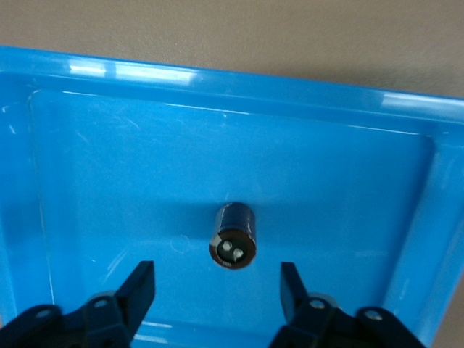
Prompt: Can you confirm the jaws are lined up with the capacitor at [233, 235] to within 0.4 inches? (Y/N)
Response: N.

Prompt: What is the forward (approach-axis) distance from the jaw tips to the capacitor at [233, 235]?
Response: About 0.9 centimetres.

